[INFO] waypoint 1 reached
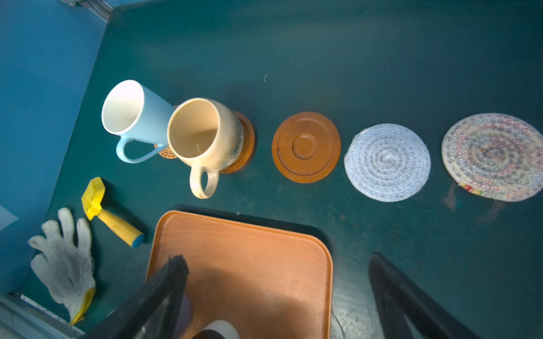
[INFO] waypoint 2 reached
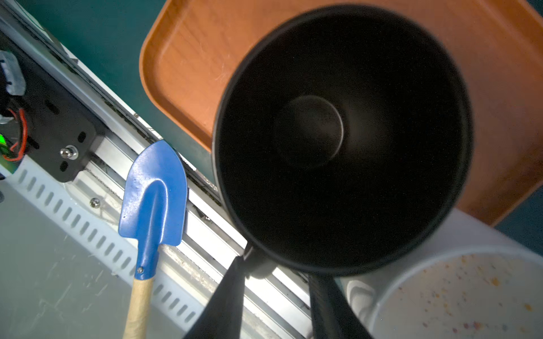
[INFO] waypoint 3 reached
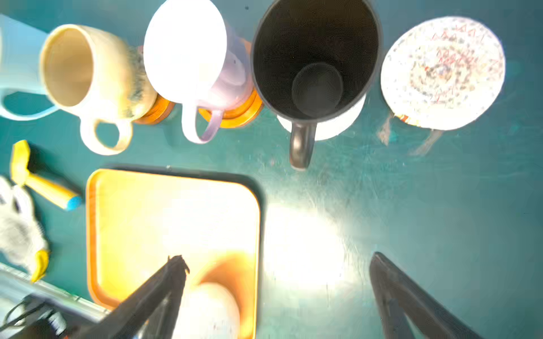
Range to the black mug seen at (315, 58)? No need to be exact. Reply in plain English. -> The picture puts the black mug seen at (315, 58) at a depth of 21 cm.
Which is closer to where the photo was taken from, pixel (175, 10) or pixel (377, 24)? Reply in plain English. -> Of pixel (175, 10) and pixel (377, 24), nearest the camera position is pixel (377, 24).
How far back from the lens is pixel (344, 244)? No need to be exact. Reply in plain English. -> The depth of pixel (344, 244) is 23 cm.
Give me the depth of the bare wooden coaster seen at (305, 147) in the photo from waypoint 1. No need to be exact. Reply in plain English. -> The distance from the camera to the bare wooden coaster seen at (305, 147) in the photo from waypoint 1 is 31 cm.
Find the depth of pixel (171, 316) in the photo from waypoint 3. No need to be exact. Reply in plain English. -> From where the picture was taken, pixel (171, 316) in the photo from waypoint 3 is about 8 cm away.
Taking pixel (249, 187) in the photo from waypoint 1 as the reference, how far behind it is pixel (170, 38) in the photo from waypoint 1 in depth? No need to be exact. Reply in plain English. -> The front-to-back separation from pixel (249, 187) in the photo from waypoint 1 back to pixel (170, 38) in the photo from waypoint 1 is 13 cm.
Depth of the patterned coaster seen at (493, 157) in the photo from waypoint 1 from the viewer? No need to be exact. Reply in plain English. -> The range from the camera to the patterned coaster seen at (493, 157) in the photo from waypoint 1 is 24 cm.
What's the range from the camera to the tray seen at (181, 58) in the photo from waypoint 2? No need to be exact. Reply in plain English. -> The scene depth at the tray seen at (181, 58) in the photo from waypoint 2 is 16 cm.
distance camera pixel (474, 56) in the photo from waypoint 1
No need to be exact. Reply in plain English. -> The distance between the lens and pixel (474, 56) in the photo from waypoint 1 is 27 cm.
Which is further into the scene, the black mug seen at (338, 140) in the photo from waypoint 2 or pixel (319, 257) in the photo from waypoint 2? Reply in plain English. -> Between the black mug seen at (338, 140) in the photo from waypoint 2 and pixel (319, 257) in the photo from waypoint 2, the object deeper in the scene is the black mug seen at (338, 140) in the photo from waypoint 2.
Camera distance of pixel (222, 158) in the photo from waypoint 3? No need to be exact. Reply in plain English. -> Measured from the camera, pixel (222, 158) in the photo from waypoint 3 is 27 cm away.
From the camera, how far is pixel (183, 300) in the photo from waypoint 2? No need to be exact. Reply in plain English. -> The scene depth at pixel (183, 300) in the photo from waypoint 2 is 20 cm.
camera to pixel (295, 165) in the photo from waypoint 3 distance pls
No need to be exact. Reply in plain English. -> Pixel (295, 165) in the photo from waypoint 3 appears at a camera distance of 16 cm.
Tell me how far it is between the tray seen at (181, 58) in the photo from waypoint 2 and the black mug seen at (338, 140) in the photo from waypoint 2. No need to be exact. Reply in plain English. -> The 3D distance between the tray seen at (181, 58) in the photo from waypoint 2 and the black mug seen at (338, 140) in the photo from waypoint 2 comes to 15 cm.
